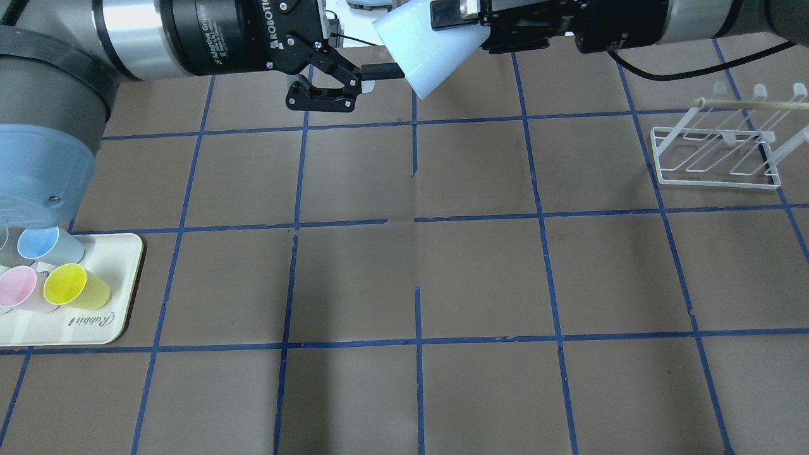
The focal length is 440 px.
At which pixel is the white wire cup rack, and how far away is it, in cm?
(741, 149), 89.0 cm
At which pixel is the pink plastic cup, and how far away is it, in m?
(18, 284), 0.821 m
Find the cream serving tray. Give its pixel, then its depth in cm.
(116, 258), 87.9 cm
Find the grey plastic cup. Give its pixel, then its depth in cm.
(11, 256), 83.8 cm
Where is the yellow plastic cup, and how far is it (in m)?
(72, 285), 0.827 m
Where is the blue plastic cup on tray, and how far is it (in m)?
(52, 243), 0.827 m
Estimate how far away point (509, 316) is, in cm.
79.5
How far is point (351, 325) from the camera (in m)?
0.80
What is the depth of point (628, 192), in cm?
87.9
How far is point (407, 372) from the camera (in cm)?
76.5
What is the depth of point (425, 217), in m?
0.88
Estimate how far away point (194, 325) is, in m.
0.82
